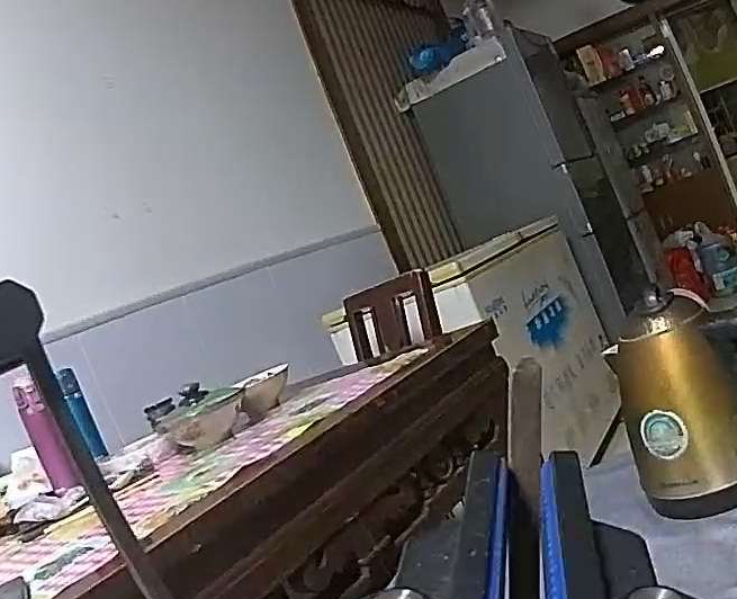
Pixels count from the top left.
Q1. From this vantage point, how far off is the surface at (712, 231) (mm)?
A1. 4294 mm

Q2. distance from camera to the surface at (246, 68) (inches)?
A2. 100.1 in

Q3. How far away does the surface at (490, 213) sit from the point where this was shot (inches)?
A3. 127.7 in

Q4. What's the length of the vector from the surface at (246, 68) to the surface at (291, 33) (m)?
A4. 0.419 m

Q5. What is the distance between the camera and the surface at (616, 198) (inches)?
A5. 139.3 in

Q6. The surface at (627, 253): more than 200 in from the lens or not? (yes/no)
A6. no

